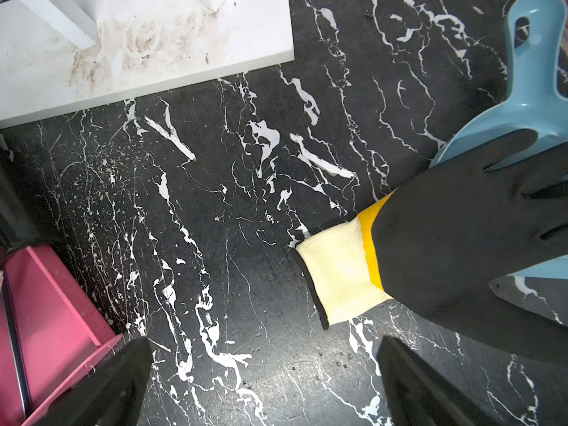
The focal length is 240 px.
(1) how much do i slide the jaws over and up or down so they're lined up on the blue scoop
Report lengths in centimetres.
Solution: 21cm right, 7cm up
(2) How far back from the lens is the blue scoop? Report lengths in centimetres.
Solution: Approx. 19cm
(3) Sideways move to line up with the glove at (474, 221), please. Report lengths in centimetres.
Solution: 16cm right
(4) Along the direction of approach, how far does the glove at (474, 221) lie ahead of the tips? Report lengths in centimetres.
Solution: Approx. 10cm
